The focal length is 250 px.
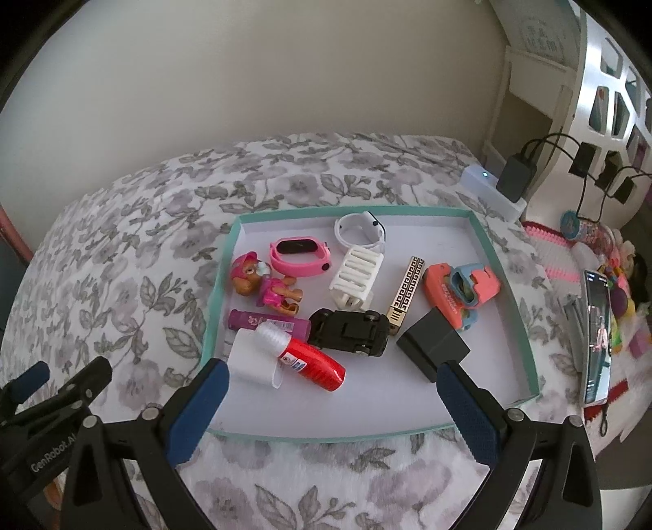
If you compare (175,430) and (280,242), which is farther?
(280,242)

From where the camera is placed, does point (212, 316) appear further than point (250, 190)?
No

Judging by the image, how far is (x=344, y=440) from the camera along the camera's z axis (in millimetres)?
155

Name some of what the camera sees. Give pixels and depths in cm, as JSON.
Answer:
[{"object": "teal tray", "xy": [505, 281], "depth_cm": 21.7}, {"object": "red bottle", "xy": [316, 361], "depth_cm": 17.8}]

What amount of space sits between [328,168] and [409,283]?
251mm

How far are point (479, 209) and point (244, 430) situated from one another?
406mm

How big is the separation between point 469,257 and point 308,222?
0.650ft

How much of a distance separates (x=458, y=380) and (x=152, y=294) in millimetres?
326

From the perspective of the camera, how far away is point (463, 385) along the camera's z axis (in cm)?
7.9

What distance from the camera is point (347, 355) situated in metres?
0.21

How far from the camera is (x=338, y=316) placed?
20.7 cm

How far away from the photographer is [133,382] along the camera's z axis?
0.650 feet

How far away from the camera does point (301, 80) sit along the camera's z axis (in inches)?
14.99

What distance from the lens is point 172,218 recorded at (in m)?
0.33

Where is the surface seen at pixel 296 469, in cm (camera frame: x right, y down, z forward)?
(-2.8, 14.7, 16.3)

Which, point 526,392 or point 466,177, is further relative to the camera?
point 466,177

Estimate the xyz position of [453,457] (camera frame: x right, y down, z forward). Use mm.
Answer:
(105, 146, 159)

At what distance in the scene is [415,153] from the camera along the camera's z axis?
394mm
